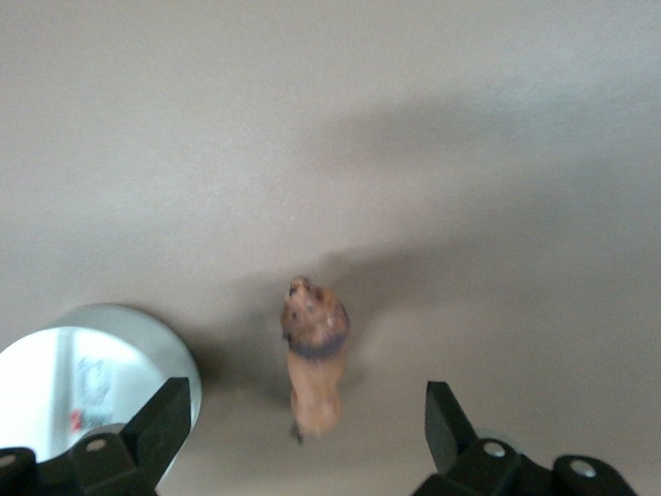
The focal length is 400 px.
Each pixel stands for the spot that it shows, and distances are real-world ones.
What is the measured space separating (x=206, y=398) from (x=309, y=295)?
134mm

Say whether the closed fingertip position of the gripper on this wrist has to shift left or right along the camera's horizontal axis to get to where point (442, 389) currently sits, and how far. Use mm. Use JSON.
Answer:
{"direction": "right", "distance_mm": 49}

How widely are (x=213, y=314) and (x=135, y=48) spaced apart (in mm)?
159

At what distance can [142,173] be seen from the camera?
23.3 cm

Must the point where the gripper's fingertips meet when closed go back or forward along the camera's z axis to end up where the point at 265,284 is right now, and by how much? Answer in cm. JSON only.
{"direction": "forward", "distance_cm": 8.3}

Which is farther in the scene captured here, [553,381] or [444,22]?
[553,381]

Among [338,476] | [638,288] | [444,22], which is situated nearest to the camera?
[444,22]

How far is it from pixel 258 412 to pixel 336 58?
0.739 feet

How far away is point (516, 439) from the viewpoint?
268mm

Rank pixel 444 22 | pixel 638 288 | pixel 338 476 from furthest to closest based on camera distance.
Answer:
1. pixel 338 476
2. pixel 638 288
3. pixel 444 22

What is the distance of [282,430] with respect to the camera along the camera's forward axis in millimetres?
269

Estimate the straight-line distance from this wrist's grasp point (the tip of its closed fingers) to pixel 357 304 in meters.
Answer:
0.093

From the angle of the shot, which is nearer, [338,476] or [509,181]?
[509,181]

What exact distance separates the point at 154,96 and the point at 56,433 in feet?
0.658

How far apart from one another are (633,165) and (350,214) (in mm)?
166

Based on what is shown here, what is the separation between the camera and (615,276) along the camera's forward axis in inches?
9.60

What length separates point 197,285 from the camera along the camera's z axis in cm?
24.8

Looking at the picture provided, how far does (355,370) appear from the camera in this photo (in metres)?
0.259

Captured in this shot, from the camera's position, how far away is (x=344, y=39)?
0.711 ft

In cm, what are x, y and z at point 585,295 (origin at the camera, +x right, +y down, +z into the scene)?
(15.6, 2.6, 24.6)

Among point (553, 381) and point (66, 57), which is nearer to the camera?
point (66, 57)

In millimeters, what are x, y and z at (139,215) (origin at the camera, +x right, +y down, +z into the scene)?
(-116, -22, 239)

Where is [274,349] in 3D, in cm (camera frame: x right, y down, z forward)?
(-3.8, 6.2, 25.7)

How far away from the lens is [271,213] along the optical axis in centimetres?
23.8

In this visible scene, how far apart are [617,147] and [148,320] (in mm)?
297

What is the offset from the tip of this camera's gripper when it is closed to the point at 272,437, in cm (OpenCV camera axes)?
(-3.2, 6.4, 10.6)

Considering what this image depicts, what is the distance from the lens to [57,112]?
22.6 cm
